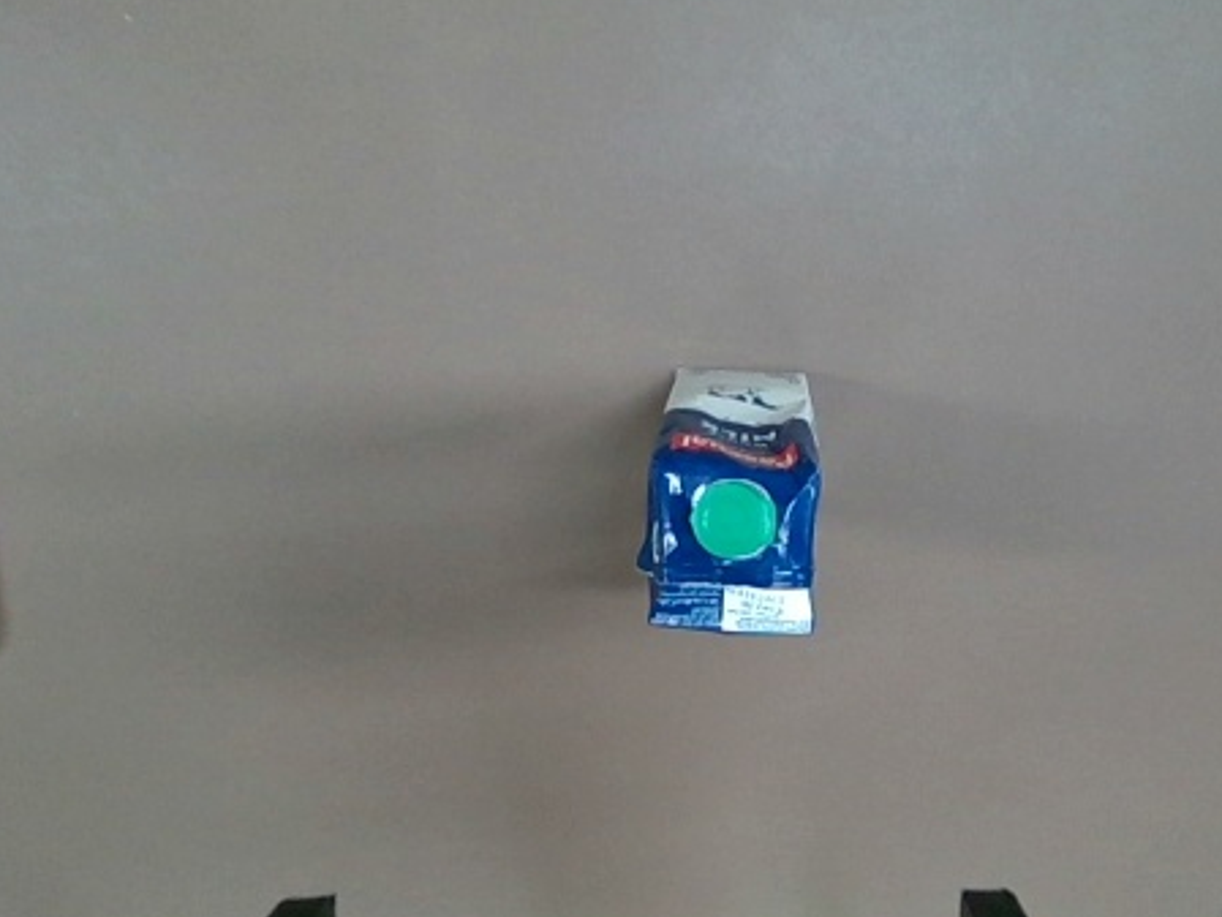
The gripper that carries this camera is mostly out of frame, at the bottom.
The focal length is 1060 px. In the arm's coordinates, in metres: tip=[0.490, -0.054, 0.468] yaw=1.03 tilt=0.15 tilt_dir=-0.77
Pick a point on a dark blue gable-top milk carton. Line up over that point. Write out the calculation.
Dark blue gable-top milk carton: pixel (733, 482)
Spot straight below the gripper: (707, 499)
Error right in the picture ≈ 0.010 m
Error up in the picture ≈ 0.006 m
Picture right, in the arm's axes = (cos(yaw), sin(yaw)) = (cos(1.03), sin(1.03)) = (0.515, 0.857)
Picture up, in the arm's axes = (-sin(yaw), cos(yaw)) = (-0.857, 0.515)
Move = error right × picture right + error up × picture up = 0.010 × (0.515, 0.857) + 0.006 × (-0.857, 0.515) = (0.000, 0.012) m
New position = tip + move = (0.490, -0.054) + (0.000, 0.012) = (0.490, -0.042) m
Length of the move = √(0.000² + 0.012²) = 0.012 m
Lined up before moving (within 0.02 m)? 0.012 < 0.02, so yes
